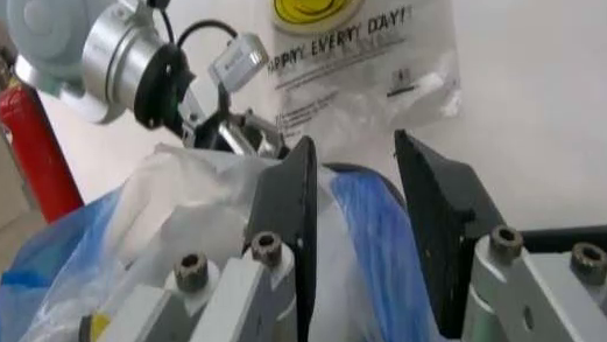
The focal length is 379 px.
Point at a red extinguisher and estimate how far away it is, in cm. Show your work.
Position in the image: (35, 150)
Opposite edges: (10, 142), (50, 124)
Apparent size = √((50 − 10)² + (142 − 124)²) = 44 px
Actual size ≈ 11.1 cm
Distance = focal length × actual size / apparent size = 379 × 11.1 / 44 = 95.6 cm
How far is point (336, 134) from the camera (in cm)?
55.7
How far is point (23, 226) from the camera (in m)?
1.952
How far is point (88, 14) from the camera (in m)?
0.347
